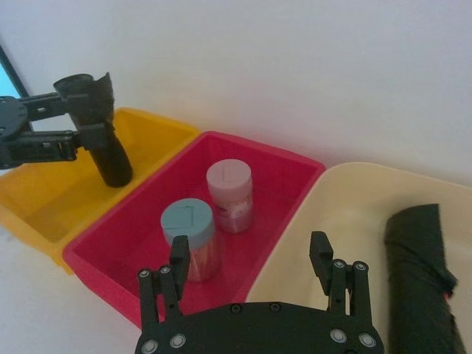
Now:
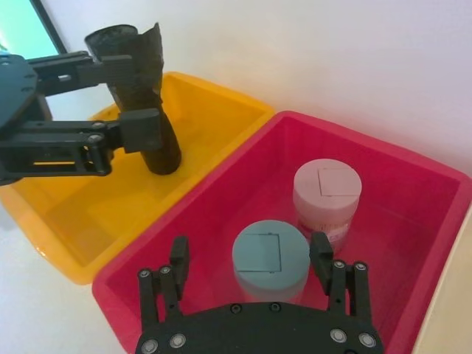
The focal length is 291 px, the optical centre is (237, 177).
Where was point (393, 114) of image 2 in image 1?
[281, 128]
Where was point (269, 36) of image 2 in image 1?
[193, 79]
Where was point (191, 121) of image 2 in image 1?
[140, 146]
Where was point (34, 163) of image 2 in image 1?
[29, 156]
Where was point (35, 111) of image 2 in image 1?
[27, 130]
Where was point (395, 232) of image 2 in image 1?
[289, 210]
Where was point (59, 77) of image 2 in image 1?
[38, 109]
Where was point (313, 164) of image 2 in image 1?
[221, 163]
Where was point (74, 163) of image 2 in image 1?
[53, 154]
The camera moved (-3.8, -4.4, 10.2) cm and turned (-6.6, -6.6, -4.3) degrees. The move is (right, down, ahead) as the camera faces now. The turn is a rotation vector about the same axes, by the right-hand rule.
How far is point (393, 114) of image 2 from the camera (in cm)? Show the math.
Same point in image 1: (281, 128)
Lens distortion: small
Corrected for the turn = (281, 128) rotated by (6.6, 6.6, 4.3) degrees = (323, 96)
Shift in x = 323 - 393 = -70 px
Pixels from centre = 323 - 237 = 86 px
Depth = (focal length × move right - pixels from centre × move ahead) / shift = (291 × (-3.8) - 86 × 10.2) / (-70) = (-1105.8 - 877.2) / (-70) = -1983 / (-70) = 28.3 cm
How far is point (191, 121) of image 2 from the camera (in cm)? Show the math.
Same point in image 1: (140, 146)
Lens distortion: small
Corrected for the turn = (140, 146) rotated by (6.6, 6.6, 4.3) degrees = (178, 107)
Shift in y = 107 - 121 = -14 px
Pixels from centre = 107 - 177 = -70 px
Depth = (focal length × move down - pixels from centre × move ahead) / shift = (291 × (-4.4) - (-70) × 10.2) / (-14) = (-1280.4 - (-714)) / (-14) = -566.4 / (-14) = 40.5 cm
